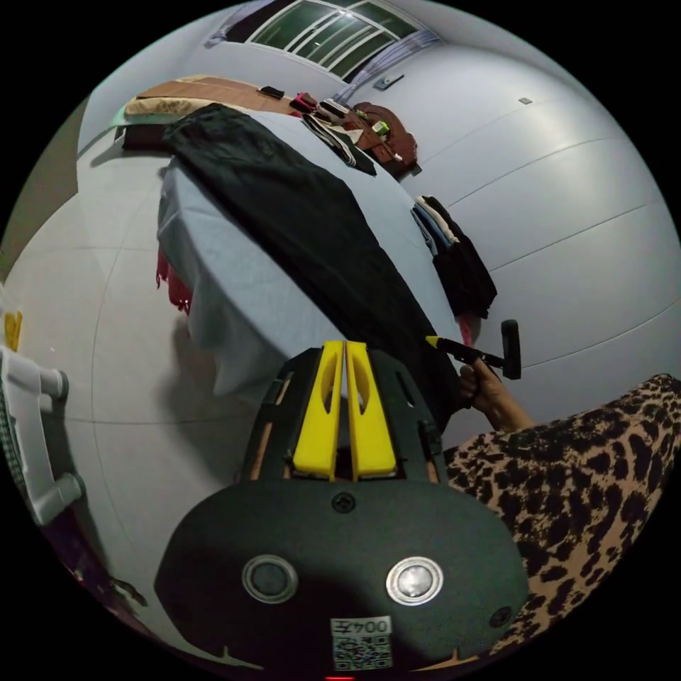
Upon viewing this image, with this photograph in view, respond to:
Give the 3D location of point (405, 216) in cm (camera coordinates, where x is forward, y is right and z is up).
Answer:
(93.3, 32.9, 72.4)

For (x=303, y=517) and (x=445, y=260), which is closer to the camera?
(x=303, y=517)

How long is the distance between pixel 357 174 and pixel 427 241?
55.6cm

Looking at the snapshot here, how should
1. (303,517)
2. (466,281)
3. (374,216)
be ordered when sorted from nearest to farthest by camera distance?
1. (303,517)
2. (374,216)
3. (466,281)

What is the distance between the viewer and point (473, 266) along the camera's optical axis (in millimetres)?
904

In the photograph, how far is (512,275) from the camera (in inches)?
38.85

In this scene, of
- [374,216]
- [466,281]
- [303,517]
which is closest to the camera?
[303,517]

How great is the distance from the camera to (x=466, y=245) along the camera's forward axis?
2.968ft

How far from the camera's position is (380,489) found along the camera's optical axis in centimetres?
4.8

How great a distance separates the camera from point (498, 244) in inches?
40.38

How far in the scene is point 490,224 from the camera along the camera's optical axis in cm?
103.6

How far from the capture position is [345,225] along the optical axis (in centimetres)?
47.6

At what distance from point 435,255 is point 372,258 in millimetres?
760

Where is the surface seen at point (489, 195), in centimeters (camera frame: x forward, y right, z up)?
(98.0, 107.3, 113.3)

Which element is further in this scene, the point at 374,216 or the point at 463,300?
the point at 463,300

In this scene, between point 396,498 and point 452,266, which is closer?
point 396,498

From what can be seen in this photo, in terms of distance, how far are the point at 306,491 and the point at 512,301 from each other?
150.1 centimetres

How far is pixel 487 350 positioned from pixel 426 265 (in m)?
0.754

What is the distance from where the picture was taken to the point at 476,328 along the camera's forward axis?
3.999 ft

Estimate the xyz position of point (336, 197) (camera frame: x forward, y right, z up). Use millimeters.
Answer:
(487, -28, 441)

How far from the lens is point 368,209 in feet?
2.179

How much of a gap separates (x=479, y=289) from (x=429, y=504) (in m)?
1.162

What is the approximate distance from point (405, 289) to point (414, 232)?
61.1 cm
